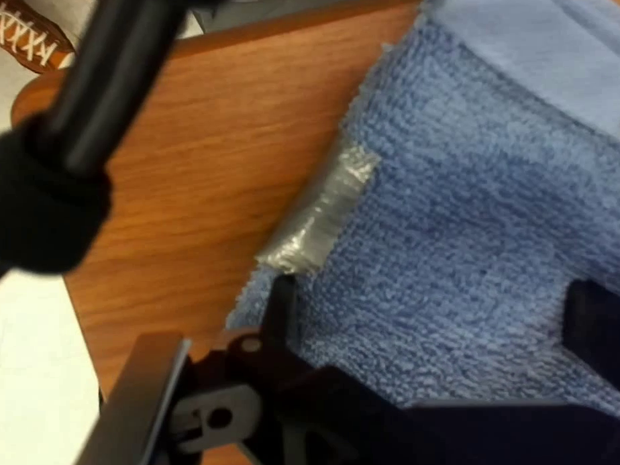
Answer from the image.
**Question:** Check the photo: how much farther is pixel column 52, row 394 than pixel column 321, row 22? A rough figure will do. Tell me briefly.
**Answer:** by 89 centimeters

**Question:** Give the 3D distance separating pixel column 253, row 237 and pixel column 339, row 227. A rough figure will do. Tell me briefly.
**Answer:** That's roughly 4 centimeters.

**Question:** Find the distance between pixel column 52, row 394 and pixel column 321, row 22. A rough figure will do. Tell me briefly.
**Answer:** Just about 110 centimeters.

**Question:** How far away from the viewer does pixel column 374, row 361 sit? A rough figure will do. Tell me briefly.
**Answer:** Roughly 14 centimeters.

